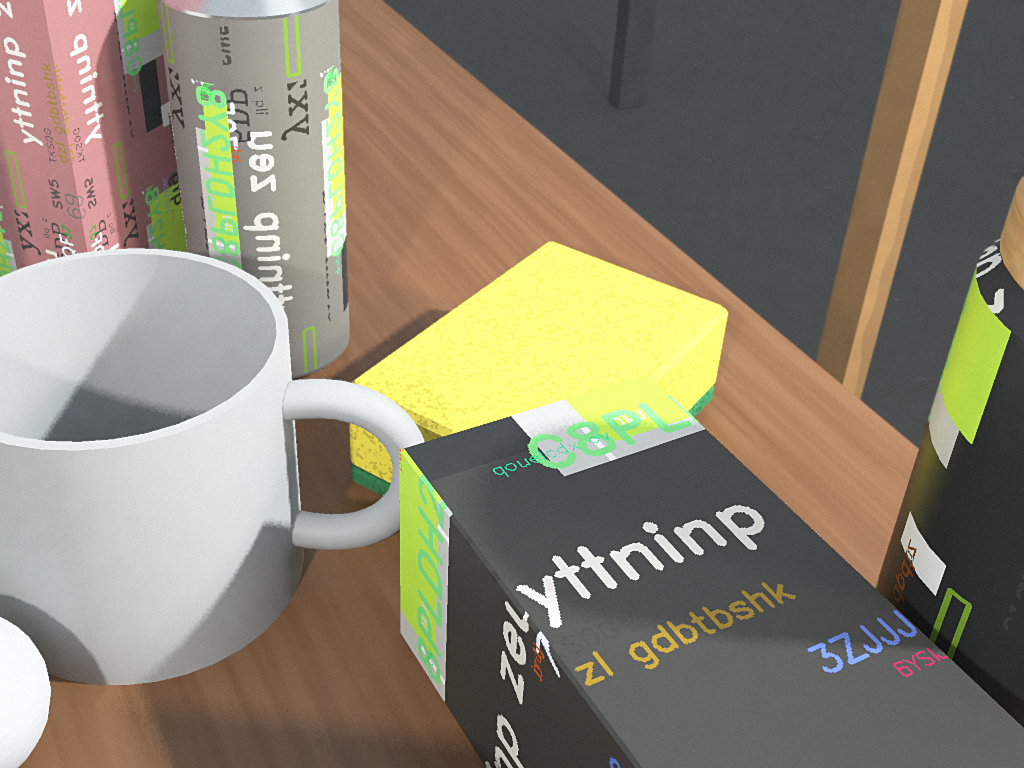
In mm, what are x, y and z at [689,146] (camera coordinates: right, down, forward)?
(400, -536, 2787)

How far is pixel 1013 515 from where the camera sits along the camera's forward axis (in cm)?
24.6

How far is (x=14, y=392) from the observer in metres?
0.342

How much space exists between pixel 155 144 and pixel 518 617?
0.728 ft

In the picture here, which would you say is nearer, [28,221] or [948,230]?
[28,221]

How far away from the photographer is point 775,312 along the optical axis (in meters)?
2.241

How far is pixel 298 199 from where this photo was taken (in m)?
0.385

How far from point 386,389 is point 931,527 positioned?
0.162 metres

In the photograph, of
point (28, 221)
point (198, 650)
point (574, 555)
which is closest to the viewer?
point (574, 555)

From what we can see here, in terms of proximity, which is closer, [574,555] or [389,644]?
[574,555]

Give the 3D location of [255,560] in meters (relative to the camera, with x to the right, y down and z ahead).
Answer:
(-0.066, 0.046, 0.319)

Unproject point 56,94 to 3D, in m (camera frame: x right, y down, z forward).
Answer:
(-0.130, -0.083, 0.353)

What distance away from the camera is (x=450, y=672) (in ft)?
1.009

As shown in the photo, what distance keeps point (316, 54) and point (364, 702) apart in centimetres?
18.6

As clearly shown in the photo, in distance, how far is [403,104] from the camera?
0.618 meters

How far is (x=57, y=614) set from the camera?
30.4 cm

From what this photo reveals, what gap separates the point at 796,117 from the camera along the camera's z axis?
9.666 ft

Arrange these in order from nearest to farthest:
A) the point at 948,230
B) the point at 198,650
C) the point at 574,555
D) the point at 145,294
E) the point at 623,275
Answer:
the point at 574,555, the point at 198,650, the point at 145,294, the point at 623,275, the point at 948,230

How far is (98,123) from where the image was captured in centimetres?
37.1

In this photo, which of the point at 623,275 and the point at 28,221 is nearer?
the point at 28,221

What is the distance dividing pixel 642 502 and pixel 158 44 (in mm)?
219

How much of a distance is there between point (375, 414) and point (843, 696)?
0.431 ft

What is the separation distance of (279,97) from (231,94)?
1.4cm
